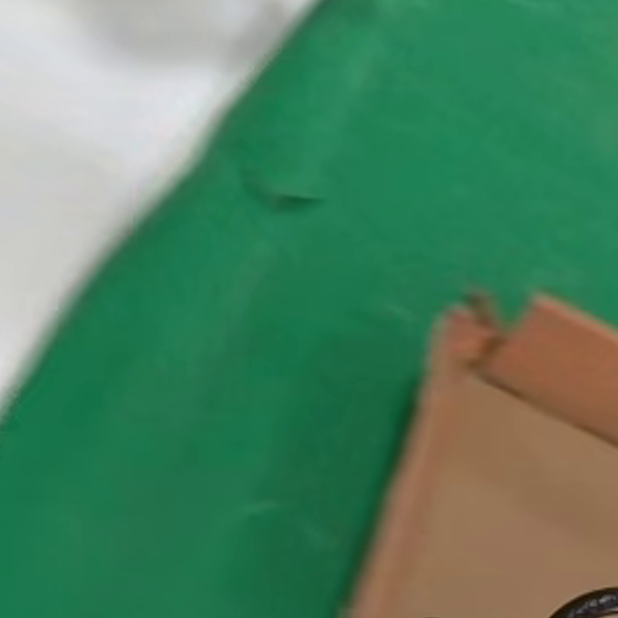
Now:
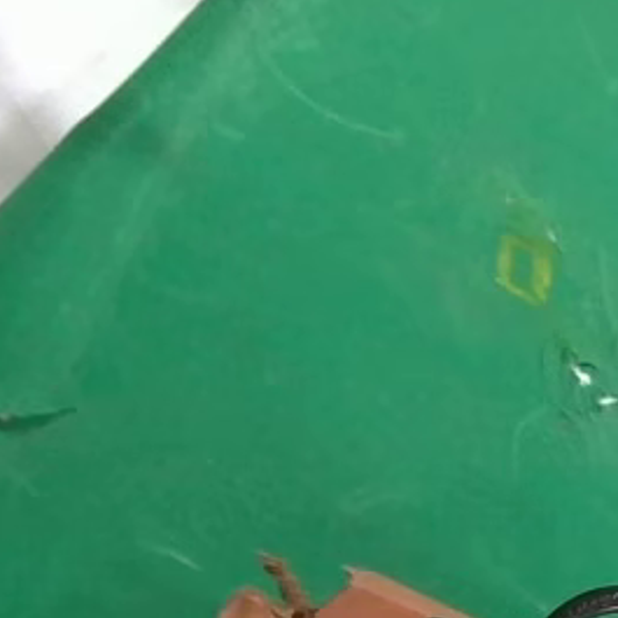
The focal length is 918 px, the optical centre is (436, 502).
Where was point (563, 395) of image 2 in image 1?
out of view
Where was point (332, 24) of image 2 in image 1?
out of view
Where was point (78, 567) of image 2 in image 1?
[332, 312]
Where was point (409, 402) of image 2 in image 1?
[570, 212]
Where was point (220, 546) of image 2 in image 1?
[430, 307]
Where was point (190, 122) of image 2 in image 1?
out of view
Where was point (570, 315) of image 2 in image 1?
out of view
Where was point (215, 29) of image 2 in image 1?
out of view
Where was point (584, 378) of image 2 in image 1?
out of view
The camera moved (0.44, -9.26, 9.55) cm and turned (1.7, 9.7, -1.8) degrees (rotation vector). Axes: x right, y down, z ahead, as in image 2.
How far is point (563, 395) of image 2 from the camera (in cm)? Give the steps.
Match in image 1: out of view, so can't triangulate
Depth by eye ≈ 43.8 cm
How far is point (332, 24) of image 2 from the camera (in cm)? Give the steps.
Match in image 1: out of view, so can't triangulate
Depth by eye ≈ 43.3 cm
